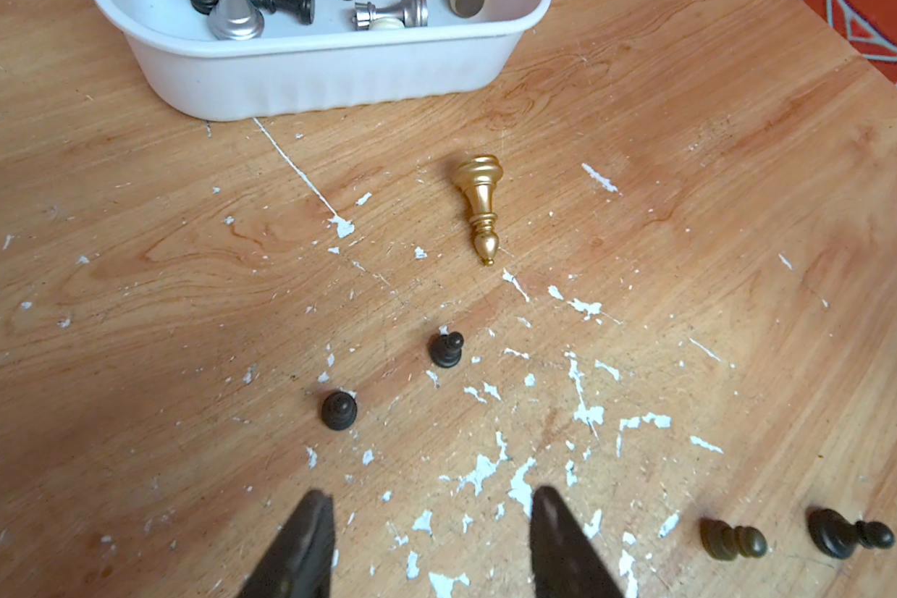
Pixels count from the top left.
- With 0.1 metres more along my pointing direction, would I still be short of the storage box at pixel (328, 78)?
= yep
- State whether the storage box at pixel (328, 78) appears left or right of the gripper.
= left
